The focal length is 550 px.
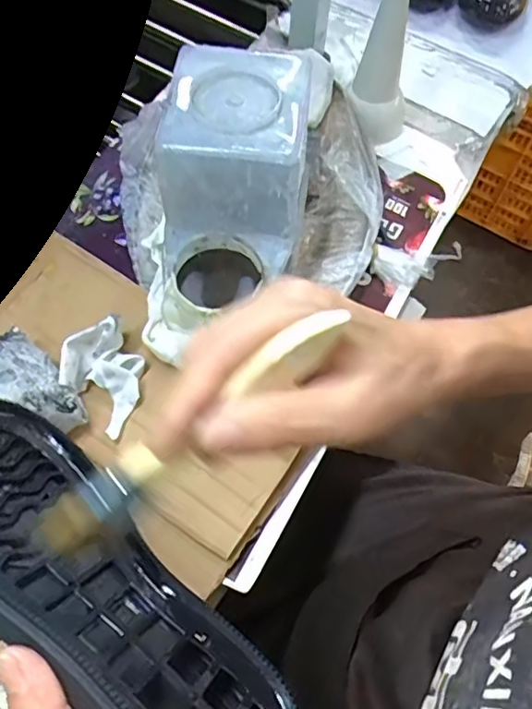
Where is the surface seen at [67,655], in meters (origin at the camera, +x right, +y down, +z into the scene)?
(-0.074, 0.112, 0.206)

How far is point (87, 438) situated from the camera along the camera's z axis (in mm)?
396

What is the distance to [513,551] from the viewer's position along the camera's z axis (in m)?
0.27

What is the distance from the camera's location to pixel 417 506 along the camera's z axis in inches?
17.92

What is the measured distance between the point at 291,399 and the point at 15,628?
0.14 m

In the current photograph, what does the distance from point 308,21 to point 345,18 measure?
12.3cm

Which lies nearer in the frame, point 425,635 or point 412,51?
point 425,635

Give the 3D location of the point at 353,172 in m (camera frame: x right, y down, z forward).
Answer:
(0.079, -0.165, 0.501)

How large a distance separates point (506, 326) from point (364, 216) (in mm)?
242

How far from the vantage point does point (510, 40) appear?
651mm

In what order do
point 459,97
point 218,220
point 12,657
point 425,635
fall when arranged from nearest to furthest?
point 12,657 < point 425,635 < point 218,220 < point 459,97

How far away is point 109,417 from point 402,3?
0.41 meters

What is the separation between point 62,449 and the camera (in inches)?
12.27

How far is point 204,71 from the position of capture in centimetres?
40.2

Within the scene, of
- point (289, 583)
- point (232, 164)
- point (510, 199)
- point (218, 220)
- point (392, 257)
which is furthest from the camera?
point (510, 199)

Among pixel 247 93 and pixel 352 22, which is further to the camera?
pixel 352 22

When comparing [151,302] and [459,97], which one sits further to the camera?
[459,97]

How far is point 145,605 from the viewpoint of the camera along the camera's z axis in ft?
0.83

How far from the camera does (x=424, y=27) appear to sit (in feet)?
2.11

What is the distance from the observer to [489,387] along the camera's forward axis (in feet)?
0.85

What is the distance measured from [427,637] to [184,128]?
1.152 feet

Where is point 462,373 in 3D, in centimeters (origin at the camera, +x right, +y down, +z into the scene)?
(8.5, 0.8, 23.9)

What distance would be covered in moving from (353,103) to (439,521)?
38.6 cm
